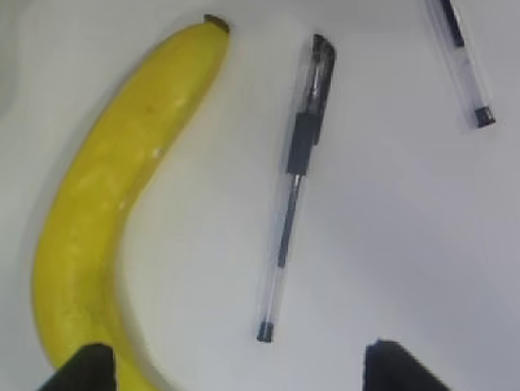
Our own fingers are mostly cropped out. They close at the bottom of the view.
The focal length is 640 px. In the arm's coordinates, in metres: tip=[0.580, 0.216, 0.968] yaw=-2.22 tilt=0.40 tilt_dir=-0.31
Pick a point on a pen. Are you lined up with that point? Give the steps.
Pen: at (322, 63)
Where the gripper would land: (288, 286)
Offset right in the image ~ 0.016 m
Offset up in the image ~ 0.110 m
Image right, in the arm's axes = (cos(yaw), sin(yaw)) = (cos(-2.22), sin(-2.22)) = (-0.605, -0.797)
Image up, in the arm's axes = (-sin(yaw), cos(yaw)) = (0.797, -0.605)
Move = offset right * image right + offset up * image up = 0.016 * (-0.605, -0.797) + 0.110 * (0.797, -0.605) = (0.078, -0.079) m
Target = tip + move = (0.580, 0.216) + (0.078, -0.079) = (0.658, 0.137) m
Distance to move = sqrt(0.078**2 + (-0.079)**2) = 0.111 m
Lined up (within 0.02 m)? 0.111 >= 0.02, so no
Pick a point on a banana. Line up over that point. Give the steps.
Banana: at (123, 150)
Where the gripper would land: (288, 286)
Offset right in the image ~ -0.074 m
Offset up in the image ~ 0.064 m
Image right, in the arm's axes = (cos(yaw), sin(yaw)) = (cos(-2.22), sin(-2.22)) = (-0.605, -0.797)
Image up, in the arm's axes = (-sin(yaw), cos(yaw)) = (0.797, -0.605)
Move = offset right * image right + offset up * image up = -0.074 * (-0.605, -0.797) + 0.064 * (0.797, -0.605) = (0.096, 0.020) m
Target = tip + move = (0.580, 0.216) + (0.096, 0.020) = (0.676, 0.236) m
Distance to move = sqrt(0.096**2 + 0.020**2) = 0.098 m
Lined up to begin with (within 0.02 m)? 0.098 >= 0.02, so no
